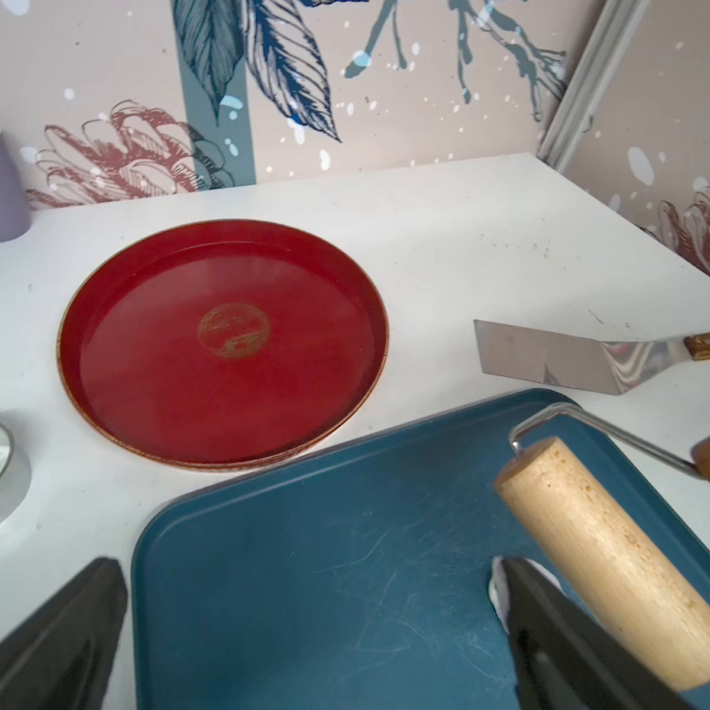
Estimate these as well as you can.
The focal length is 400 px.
Best lateral move for the gripper to clear the wooden roller at <608, 558>: left.
The way the metal spatula at <552, 357> must go, vertically in the frame, to land at the wooden roller at <608, 558> is down.
To line up with the gripper, the metal spatula at <552, 357> should be shifted sideways, as seen in the image, to the left.
the depth move for the metal spatula at <552, 357> to reach the wooden roller at <608, 558>, relative to the camera, is closer
